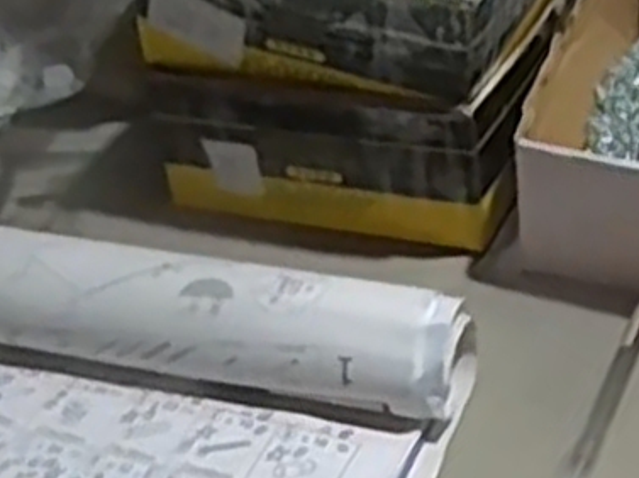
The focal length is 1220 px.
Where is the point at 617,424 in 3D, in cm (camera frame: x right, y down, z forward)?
(11.6, 7.2, 46.3)

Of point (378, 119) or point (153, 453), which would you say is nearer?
point (153, 453)

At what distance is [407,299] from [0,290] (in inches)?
6.96

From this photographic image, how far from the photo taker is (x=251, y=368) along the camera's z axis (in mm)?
476

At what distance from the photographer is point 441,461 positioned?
45.3 centimetres

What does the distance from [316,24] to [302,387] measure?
6.65 inches

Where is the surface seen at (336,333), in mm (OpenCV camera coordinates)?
(7, 36, 464)

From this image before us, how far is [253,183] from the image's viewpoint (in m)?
0.608

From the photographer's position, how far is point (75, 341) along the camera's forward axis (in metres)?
0.506

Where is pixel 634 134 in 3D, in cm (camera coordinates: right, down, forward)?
(16.3, -5.4, 61.7)

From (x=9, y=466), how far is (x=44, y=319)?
62 millimetres

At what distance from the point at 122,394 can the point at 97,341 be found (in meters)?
0.024

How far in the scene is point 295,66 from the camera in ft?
1.856

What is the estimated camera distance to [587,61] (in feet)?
2.095

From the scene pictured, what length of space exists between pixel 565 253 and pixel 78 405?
0.218 m

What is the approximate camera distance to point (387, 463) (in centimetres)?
45.0

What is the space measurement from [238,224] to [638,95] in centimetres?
22.2

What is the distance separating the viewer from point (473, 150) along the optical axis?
0.542 m

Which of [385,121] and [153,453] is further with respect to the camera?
[385,121]

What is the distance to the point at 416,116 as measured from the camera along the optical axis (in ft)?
1.773
